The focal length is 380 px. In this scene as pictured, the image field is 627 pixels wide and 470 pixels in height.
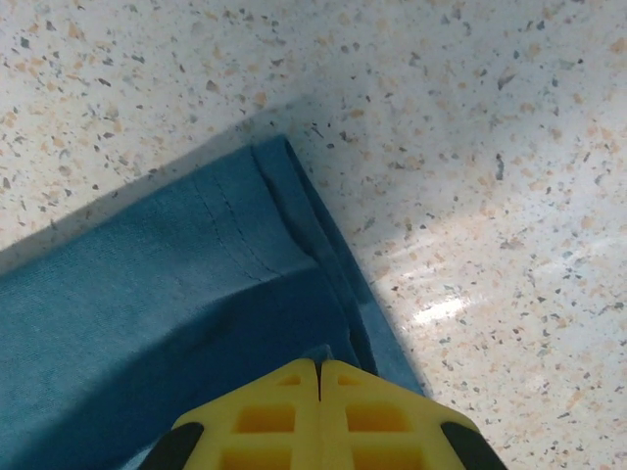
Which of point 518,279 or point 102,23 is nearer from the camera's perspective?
point 102,23

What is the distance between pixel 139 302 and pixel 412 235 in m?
0.089

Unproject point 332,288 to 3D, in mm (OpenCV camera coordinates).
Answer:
(5, 15, 120)

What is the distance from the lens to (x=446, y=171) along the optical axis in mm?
114

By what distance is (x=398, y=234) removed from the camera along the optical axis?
0.120 meters

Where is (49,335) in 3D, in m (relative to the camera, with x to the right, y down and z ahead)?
(-0.086, 0.031, 0.123)

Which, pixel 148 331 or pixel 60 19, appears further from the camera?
pixel 148 331

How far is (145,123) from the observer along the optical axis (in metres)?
0.110

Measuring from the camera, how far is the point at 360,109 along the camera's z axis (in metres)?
0.109

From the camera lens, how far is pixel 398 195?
0.117 m

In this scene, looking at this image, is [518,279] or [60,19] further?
[518,279]

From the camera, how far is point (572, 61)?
105 millimetres

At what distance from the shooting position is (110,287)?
11.9 cm

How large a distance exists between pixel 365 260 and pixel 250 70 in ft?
0.216

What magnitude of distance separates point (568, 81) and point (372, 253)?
0.242 feet

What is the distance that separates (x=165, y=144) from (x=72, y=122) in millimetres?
27

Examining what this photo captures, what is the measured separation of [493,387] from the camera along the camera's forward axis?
13.7cm

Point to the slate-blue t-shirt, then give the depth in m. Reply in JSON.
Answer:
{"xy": [147, 294], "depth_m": 0.120}
